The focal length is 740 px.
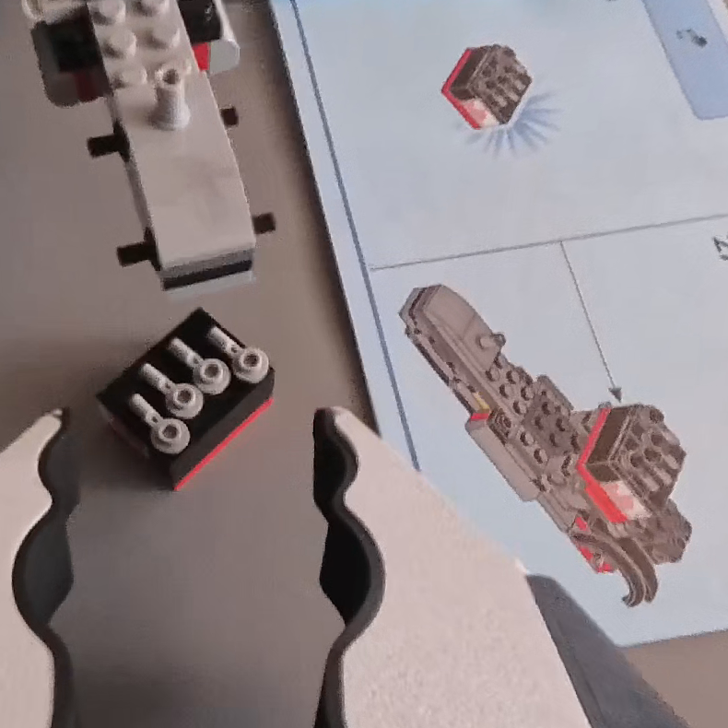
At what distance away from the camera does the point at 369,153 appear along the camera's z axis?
21.8 centimetres

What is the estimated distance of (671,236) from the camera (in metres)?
0.22

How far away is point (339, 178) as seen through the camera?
0.696 feet

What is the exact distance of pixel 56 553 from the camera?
3.79 inches

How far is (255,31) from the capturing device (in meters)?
0.24

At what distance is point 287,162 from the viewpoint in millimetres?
215

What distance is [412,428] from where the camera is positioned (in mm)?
181
